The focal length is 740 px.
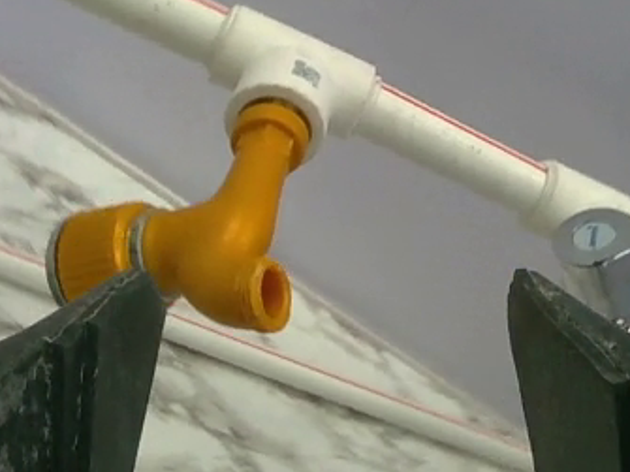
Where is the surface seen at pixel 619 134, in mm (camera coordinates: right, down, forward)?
(257, -86, 603)

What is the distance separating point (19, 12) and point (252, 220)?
68.2cm

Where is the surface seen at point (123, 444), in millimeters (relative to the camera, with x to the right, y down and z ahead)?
(-32, 35, 129)

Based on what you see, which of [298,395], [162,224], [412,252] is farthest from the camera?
[412,252]

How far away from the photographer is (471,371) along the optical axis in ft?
2.545

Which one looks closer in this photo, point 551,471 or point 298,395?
point 551,471

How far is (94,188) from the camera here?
767 millimetres

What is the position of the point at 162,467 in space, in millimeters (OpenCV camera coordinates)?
(-115, 175, 580)

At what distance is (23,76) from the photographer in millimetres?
823

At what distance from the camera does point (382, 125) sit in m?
0.294

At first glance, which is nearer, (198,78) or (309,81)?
(309,81)

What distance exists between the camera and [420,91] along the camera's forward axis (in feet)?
2.143

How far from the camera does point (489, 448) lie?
73.7 cm

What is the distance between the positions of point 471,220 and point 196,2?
46.3 cm

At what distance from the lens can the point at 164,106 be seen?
2.523 feet

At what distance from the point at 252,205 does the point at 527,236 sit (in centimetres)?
50.9

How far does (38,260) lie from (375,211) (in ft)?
1.027

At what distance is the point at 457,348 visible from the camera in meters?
0.769

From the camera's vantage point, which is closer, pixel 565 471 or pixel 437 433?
pixel 565 471

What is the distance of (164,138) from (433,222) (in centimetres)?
29.8

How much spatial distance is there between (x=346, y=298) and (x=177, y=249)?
23.24 inches

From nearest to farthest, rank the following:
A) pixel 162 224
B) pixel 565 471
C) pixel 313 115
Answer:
pixel 565 471 → pixel 162 224 → pixel 313 115

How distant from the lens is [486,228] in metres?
0.692
